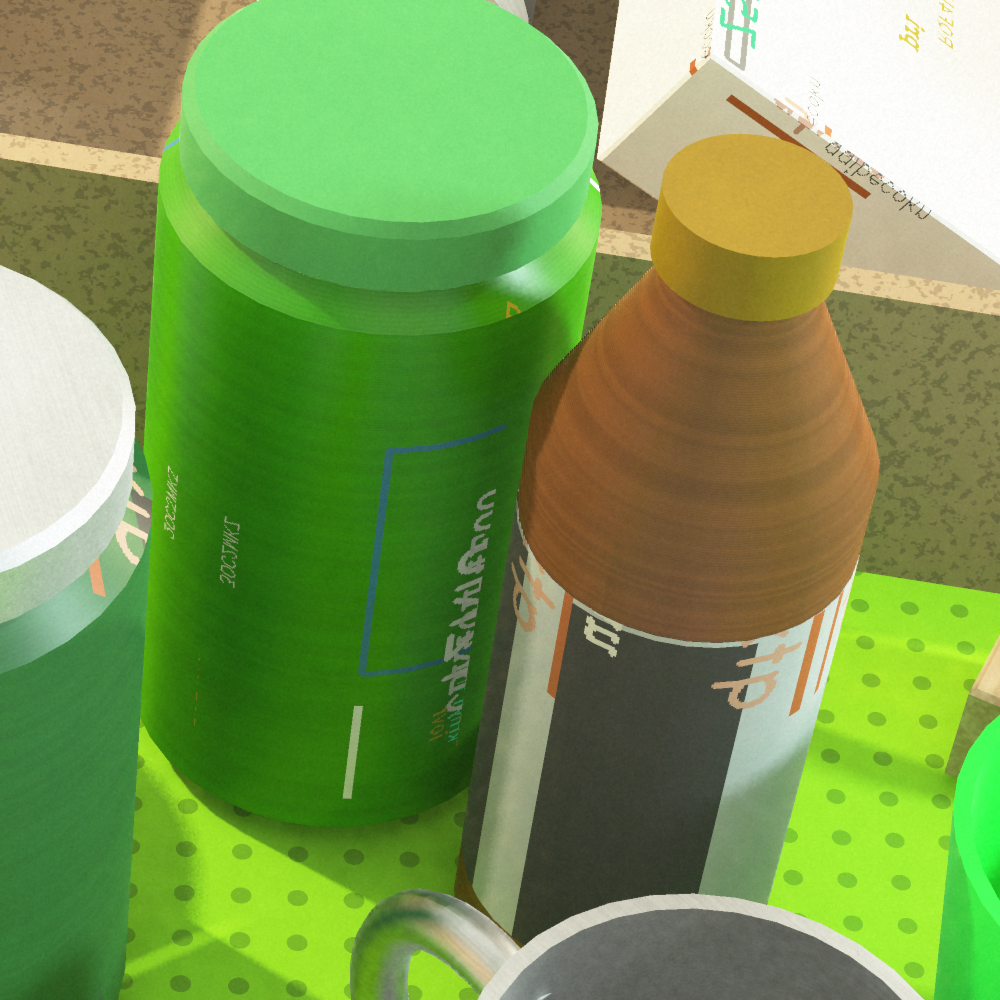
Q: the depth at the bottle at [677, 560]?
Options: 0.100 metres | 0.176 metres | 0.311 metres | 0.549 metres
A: 0.549 metres
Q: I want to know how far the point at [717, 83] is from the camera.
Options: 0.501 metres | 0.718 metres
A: 0.718 metres
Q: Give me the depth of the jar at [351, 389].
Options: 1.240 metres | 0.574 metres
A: 0.574 metres
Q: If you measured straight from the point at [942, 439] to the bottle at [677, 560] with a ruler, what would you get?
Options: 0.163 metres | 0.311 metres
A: 0.163 metres
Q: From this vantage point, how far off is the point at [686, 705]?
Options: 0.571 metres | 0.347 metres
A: 0.571 metres
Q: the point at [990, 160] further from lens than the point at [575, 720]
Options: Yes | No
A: Yes
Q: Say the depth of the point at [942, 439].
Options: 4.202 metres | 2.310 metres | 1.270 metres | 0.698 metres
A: 0.698 metres
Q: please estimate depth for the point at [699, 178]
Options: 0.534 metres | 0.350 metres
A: 0.534 metres
